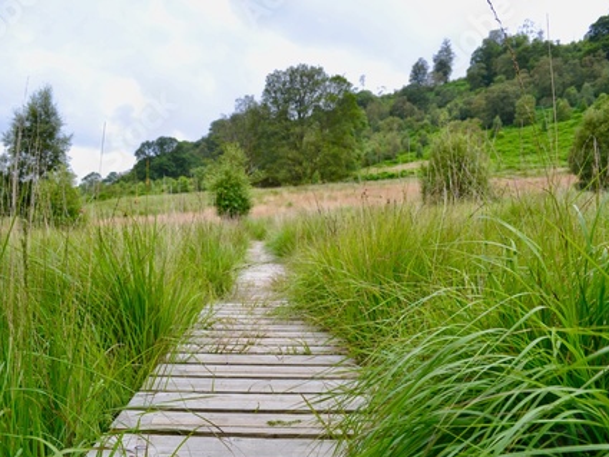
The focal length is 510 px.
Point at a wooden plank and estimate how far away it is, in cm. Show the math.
Pixel: (218, 451)
Endpoints: (89, 451), (336, 454)
Apparent span = √((336 − 89)² + (454 − 451)²) = 247 px
Physical span ≈ 88.0 cm
Depth = focal length × physical span / apparent span = 510 × 88.0 / 247 = 181.7 cm
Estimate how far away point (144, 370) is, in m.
2.45
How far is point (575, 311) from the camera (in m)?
1.50
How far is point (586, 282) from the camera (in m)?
1.58
